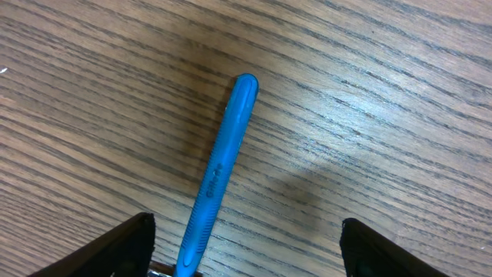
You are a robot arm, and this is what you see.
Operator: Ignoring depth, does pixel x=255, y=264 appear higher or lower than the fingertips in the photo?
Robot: lower
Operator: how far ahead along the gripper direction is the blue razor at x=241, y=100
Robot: 0.027 metres
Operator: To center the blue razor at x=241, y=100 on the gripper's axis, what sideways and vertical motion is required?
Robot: 0.001 metres left / 0.042 metres up
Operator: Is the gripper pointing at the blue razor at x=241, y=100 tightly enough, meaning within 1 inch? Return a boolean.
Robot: false
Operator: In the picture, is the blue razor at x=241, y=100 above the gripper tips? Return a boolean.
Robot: true
